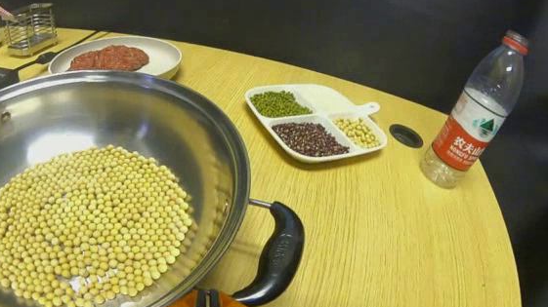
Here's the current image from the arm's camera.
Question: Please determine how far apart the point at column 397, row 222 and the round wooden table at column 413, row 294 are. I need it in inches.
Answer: 3.6

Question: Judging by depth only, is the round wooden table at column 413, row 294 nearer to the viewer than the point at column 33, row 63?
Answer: Yep

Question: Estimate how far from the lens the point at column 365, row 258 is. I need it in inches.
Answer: 10.1

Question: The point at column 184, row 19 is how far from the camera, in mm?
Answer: 588

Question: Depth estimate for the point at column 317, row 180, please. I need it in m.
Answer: 0.331

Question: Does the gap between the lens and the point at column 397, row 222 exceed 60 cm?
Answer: Nope

